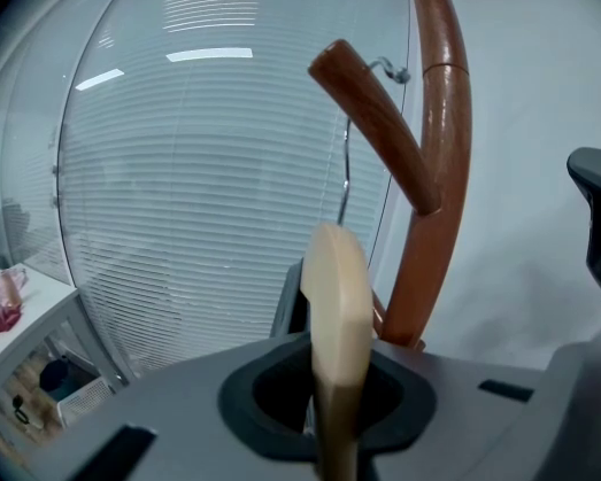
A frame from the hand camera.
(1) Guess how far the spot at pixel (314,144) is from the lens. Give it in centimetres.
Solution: 38.6
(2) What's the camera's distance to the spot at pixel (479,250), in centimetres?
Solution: 33.4
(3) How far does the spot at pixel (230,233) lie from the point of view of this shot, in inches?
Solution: 17.2
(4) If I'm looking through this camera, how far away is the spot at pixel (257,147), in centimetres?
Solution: 36.9
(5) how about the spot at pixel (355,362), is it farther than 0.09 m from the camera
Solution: no
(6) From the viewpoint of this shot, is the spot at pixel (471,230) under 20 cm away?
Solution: no
